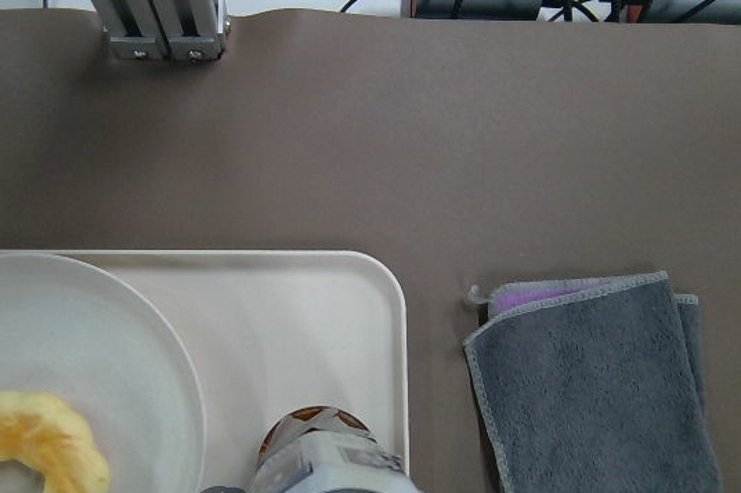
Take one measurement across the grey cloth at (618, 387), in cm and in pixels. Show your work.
Actual size ≈ 13.0 cm
Edges: (480, 406), (701, 377)
Apparent size = sqrt((701 - 480)^2 + (406 - 377)^2) = 223 px
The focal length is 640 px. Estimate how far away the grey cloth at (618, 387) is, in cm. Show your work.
Depth = focal length * actual size / apparent size = 640 * 13.0 / 223 = 37.3 cm
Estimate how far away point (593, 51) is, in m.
0.398
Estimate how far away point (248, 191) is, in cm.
38.3
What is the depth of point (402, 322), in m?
0.365
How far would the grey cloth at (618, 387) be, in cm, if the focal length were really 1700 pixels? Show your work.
Depth = focal length * actual size / apparent size = 1700 * 13.0 / 223 = 99.1 cm
